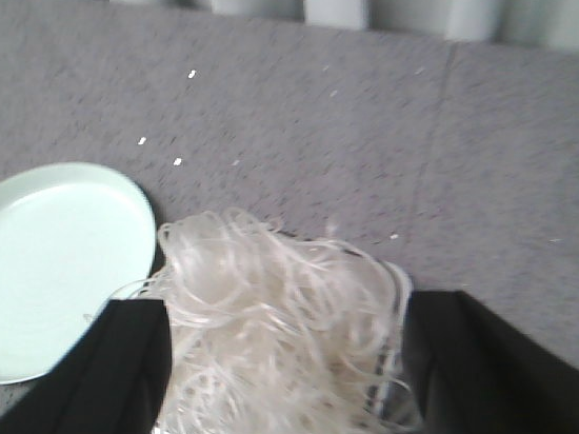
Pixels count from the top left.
**Question:** What's the depth to the spot at pixel (563, 41)? Round it. Write numbers in words.
**Answer:** fifty centimetres

**Question:** Let me know the depth of the spot at pixel (195, 300). Round it. Write numbers in words.
**Answer:** twenty-five centimetres

**Question:** Taking depth into account, what's the distance between the spot at pixel (566, 160) and the spot at pixel (177, 57)? Round it. Write numbers in words.
**Answer:** thirty-eight centimetres

